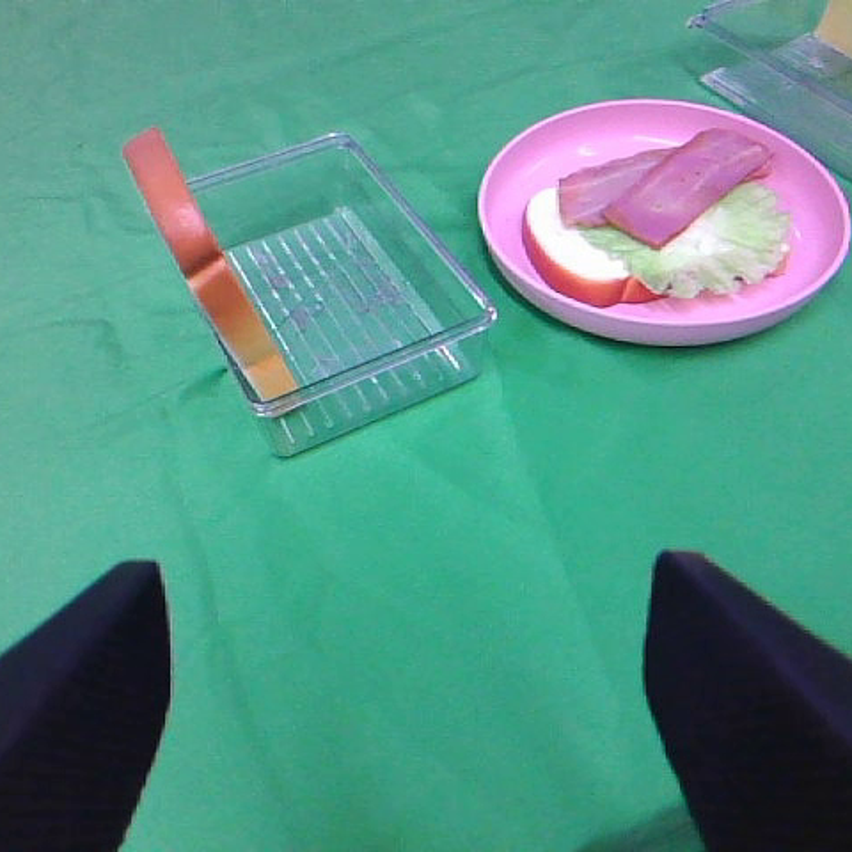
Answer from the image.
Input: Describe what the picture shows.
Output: A robot gripper faces a green cloth holding a clear plastic bin and a pink plate with bread, lettuce and slices that look like ham or bacon, with part of another clear container in the corner.
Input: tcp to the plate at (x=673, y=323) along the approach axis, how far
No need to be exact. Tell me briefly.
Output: 33 centimeters forward.
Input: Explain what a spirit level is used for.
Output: It is used to check whether a surface is perfectly horizontal or vertical.
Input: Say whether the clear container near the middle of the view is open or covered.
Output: It is open at the top, with no lid on it.
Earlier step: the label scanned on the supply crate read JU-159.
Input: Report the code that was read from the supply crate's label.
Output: JU-159
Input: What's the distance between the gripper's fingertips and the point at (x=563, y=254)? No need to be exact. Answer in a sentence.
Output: I'd put it at 41 centimeters.
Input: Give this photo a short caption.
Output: Sandwich ingredients beside a clear tray
